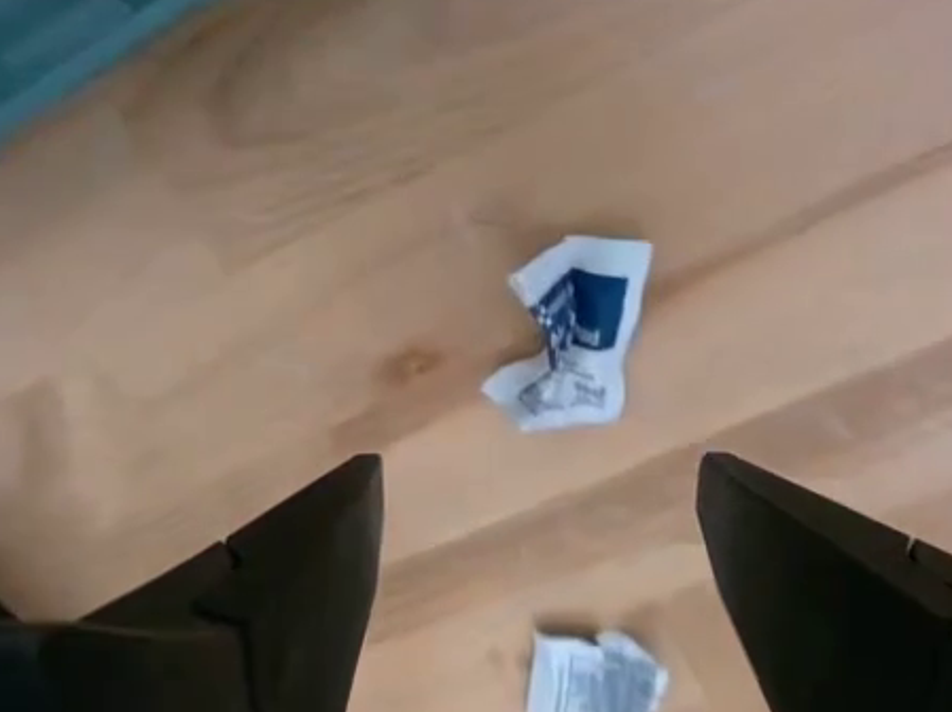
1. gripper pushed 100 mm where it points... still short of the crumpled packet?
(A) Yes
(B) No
B
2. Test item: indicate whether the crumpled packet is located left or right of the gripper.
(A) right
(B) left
A
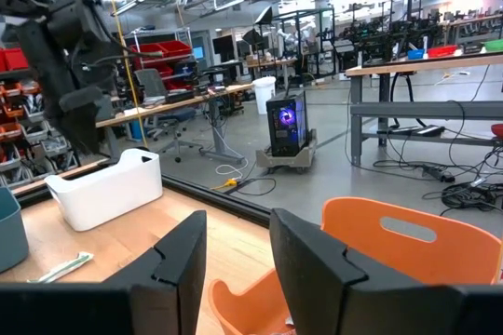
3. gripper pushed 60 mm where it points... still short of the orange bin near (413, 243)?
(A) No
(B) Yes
B
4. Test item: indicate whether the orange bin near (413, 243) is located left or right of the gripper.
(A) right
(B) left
A
